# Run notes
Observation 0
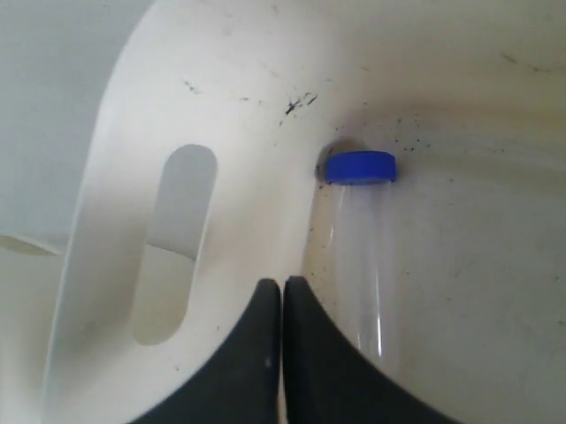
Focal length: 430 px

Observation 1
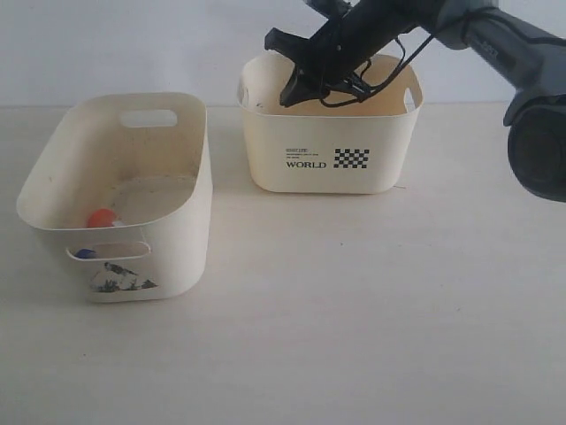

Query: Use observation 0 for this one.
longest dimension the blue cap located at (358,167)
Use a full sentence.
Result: Judging from the image, the blue cap located at (358,167) is about 3.4 cm long.
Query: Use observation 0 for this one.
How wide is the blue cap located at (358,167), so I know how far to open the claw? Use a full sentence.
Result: Side to side, the width of the blue cap located at (358,167) is about 1.7 cm.
